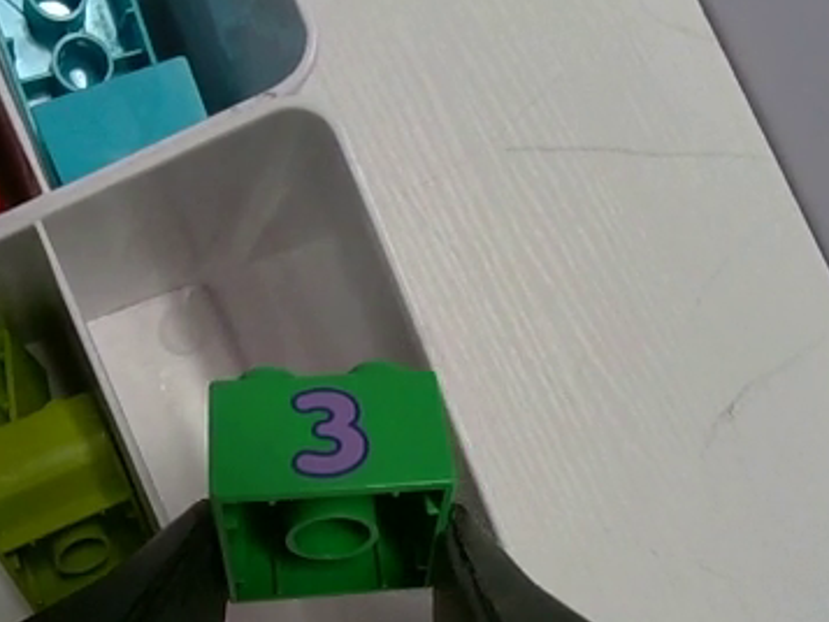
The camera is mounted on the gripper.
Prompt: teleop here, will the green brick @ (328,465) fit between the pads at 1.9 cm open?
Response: No.

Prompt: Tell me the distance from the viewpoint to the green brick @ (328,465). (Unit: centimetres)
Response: It's roughly 13.4 cm from the lens.

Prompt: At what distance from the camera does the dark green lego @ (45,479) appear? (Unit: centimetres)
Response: I'd estimate 19.3 cm.

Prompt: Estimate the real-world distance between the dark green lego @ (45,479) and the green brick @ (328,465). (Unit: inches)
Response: Around 3.4 in, point to point.

